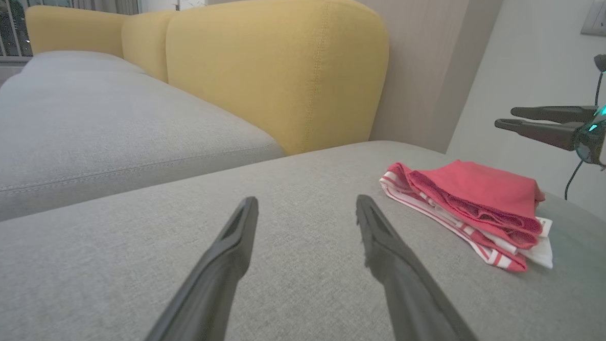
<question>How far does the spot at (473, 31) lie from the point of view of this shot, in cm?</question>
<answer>It's 65.2 cm away.</answer>
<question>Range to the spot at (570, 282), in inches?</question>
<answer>It's 8.5 in away.</answer>
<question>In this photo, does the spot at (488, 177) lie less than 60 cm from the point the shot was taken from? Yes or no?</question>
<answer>Yes.</answer>
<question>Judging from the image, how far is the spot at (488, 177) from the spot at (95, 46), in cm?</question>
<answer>Just about 275.4 cm.</answer>
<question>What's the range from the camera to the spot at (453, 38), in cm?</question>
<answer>60.6 cm from the camera.</answer>
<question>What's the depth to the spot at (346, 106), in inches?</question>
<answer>Maybe 26.1 in.</answer>
